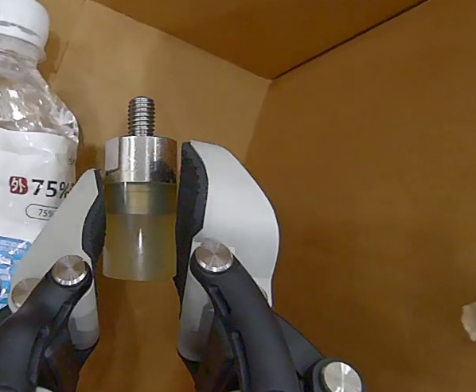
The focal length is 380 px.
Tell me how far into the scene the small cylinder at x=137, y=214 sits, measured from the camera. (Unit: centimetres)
Approximately 11.6 cm.

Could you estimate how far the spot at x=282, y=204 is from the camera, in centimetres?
Estimated at 18.5 cm.

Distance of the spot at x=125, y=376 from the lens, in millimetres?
Around 197 mm.

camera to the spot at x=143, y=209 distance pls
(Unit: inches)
Roughly 4.6 in from the viewpoint.

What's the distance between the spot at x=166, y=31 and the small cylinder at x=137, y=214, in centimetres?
roughly 13.0 cm

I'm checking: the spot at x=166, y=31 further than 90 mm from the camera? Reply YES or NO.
YES

